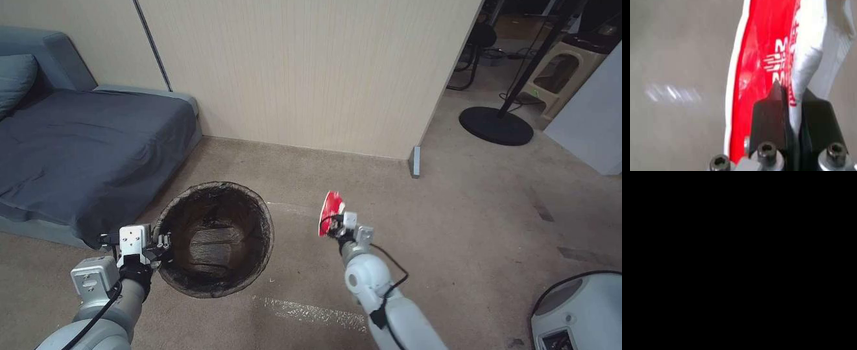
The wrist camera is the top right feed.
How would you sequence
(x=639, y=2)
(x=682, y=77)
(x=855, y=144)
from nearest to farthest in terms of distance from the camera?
1. (x=855, y=144)
2. (x=682, y=77)
3. (x=639, y=2)

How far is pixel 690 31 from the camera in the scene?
0.700 m

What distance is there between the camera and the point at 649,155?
508mm

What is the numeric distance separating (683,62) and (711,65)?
0.303 ft

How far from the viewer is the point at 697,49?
64.2 centimetres

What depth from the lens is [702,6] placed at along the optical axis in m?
0.748

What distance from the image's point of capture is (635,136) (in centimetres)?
55.3

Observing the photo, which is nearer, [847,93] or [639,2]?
[847,93]

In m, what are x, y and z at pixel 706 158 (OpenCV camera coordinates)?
(-0.068, 0.104, 0.447)

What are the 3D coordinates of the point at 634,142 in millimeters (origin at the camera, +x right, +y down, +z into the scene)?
(-242, 96, 544)

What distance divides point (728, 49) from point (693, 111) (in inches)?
5.98

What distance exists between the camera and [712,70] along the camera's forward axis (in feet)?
1.883

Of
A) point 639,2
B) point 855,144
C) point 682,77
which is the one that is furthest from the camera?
point 639,2

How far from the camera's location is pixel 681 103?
0.556 meters

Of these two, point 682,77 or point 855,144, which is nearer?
point 855,144

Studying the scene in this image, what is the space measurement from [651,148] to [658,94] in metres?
0.124

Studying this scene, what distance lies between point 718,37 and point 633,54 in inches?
11.61

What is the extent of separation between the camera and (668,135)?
515 mm

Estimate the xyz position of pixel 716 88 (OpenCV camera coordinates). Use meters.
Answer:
(-0.058, 0.007, 0.534)

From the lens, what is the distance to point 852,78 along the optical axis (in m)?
0.411

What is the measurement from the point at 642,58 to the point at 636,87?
0.301ft

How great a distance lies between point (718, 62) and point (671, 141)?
0.177 metres
